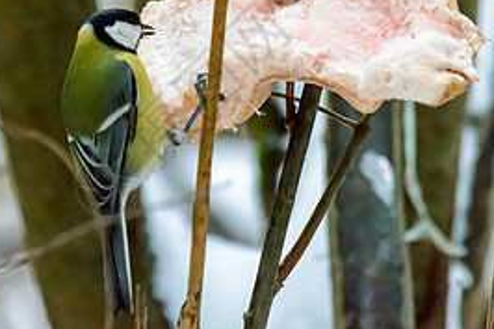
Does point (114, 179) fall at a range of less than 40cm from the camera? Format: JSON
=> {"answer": false}
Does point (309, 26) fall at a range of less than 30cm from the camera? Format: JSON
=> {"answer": false}
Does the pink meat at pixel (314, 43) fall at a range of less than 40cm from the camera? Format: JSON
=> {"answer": false}
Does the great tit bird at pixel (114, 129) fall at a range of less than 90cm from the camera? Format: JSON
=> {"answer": true}
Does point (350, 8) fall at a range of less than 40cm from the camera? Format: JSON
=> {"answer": false}
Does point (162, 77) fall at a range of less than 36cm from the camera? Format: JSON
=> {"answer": false}
